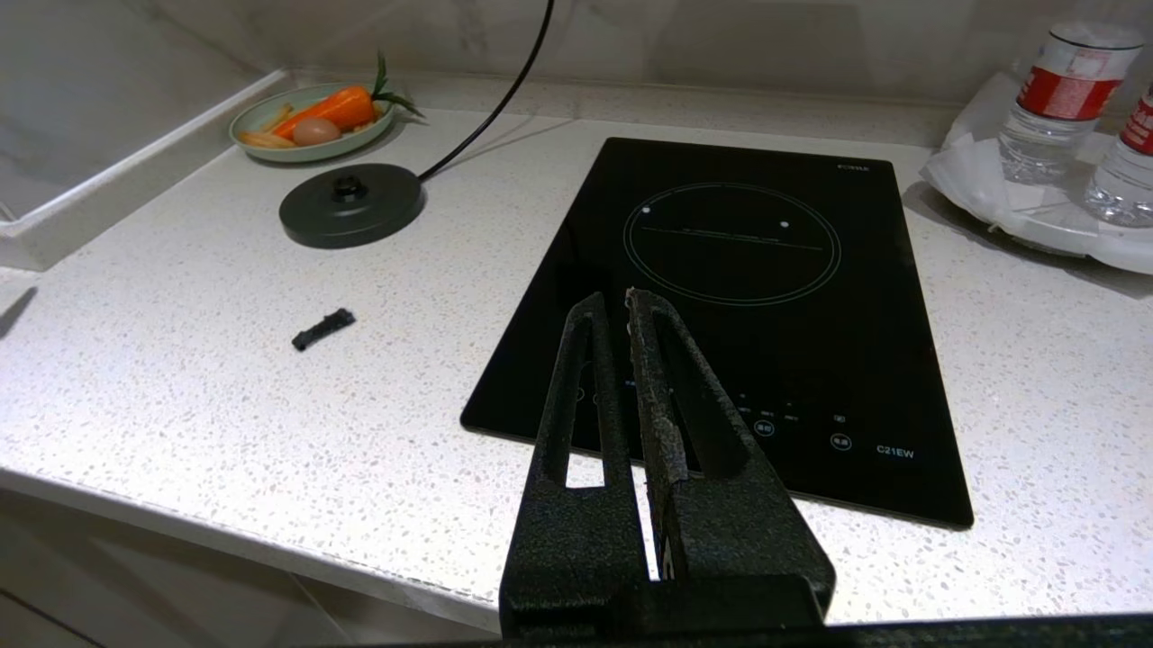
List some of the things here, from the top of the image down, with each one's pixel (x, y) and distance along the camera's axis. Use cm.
- clear plastic water bottle: [1080, 63]; 46.0 cm
- orange carrot: [349, 107]; 69.7 cm
- green plate: [252, 119]; 72.8 cm
- brown egg: [309, 131]; 66.5 cm
- white tray: [966, 170]; 50.4 cm
- black plastic part: [355, 205]; 57.2 cm
- black induction cooktop: [794, 276]; 48.1 cm
- black plastic part: [342, 318]; 47.4 cm

